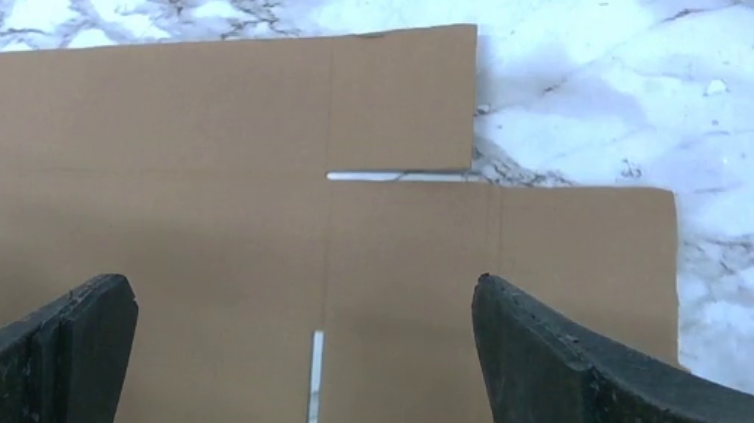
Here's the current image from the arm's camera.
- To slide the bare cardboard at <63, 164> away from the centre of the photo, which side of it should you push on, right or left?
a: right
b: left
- a: right
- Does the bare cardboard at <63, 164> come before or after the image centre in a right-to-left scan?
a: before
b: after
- b: after
